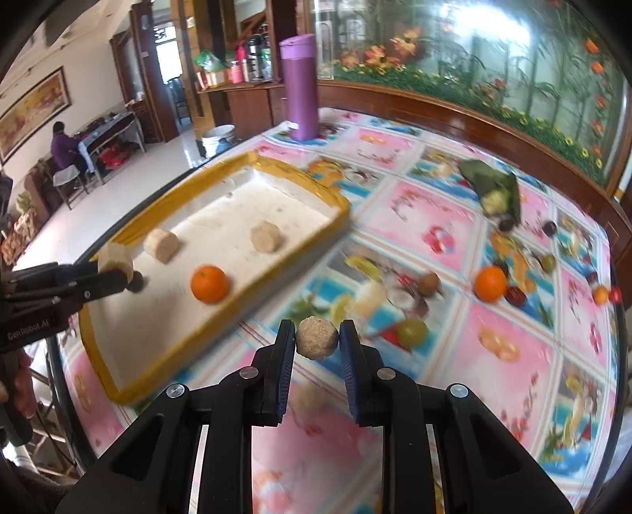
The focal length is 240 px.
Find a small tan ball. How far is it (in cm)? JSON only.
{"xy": [317, 338], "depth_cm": 11.4}
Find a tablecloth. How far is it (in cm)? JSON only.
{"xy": [434, 221], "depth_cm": 27.3}
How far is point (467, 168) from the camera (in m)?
0.321
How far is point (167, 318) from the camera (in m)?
0.203
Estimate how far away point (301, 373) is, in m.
0.173
